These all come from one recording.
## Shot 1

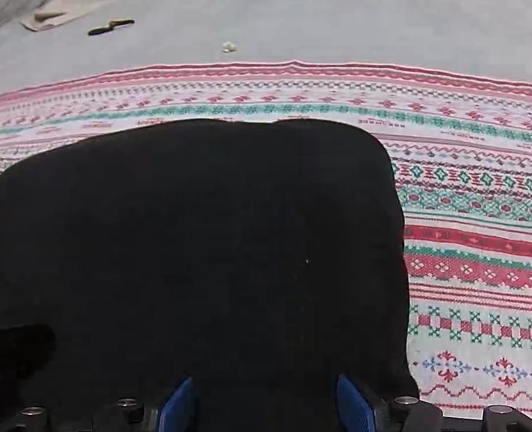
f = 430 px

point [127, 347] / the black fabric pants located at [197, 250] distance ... 4.6 centimetres
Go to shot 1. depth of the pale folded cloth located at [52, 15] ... 122.0 centimetres
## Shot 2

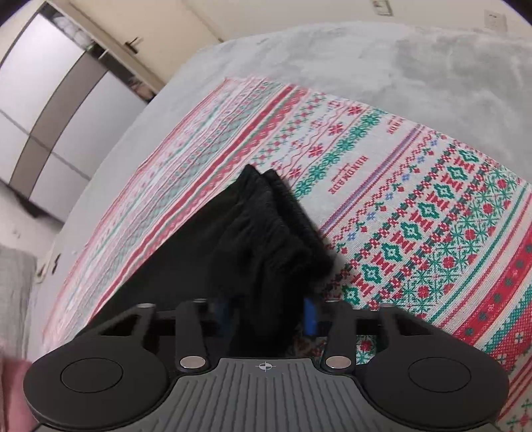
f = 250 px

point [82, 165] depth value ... 149.1 centimetres
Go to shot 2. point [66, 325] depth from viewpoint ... 41.4 centimetres
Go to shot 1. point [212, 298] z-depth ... 15.2 centimetres
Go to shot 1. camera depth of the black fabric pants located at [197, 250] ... 16.6 centimetres
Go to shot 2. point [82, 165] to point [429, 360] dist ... 216.4 centimetres
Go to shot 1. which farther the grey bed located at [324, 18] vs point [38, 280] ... the grey bed located at [324, 18]
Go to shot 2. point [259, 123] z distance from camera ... 25.9 centimetres
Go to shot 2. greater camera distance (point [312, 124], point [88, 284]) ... point [88, 284]
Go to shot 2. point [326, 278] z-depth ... 14.6 centimetres
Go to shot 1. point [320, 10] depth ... 63.9 centimetres
